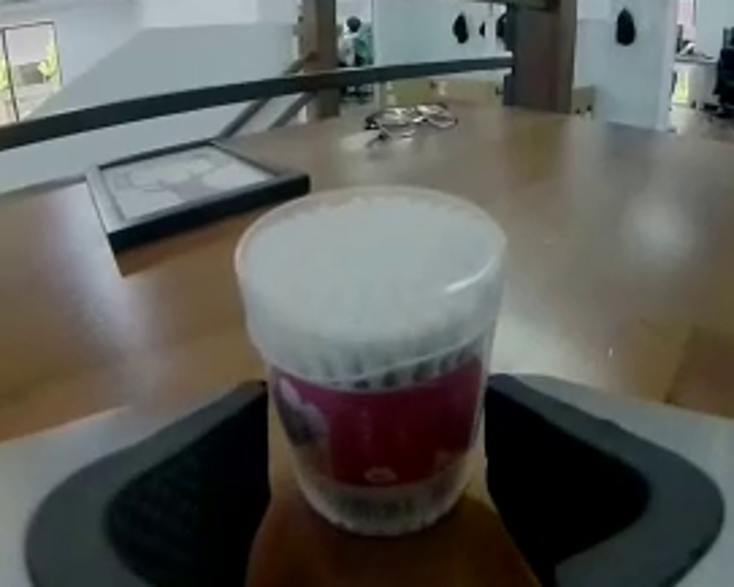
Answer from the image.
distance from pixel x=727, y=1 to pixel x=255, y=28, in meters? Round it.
Close to 6.27 m.
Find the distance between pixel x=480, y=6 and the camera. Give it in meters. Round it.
Close to 2.81 m.
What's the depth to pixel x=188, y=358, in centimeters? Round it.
Approximately 17 cm.
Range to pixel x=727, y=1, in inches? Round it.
137 in.
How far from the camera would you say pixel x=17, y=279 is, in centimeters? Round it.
That's 21 cm.
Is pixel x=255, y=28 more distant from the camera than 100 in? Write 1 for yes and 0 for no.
0
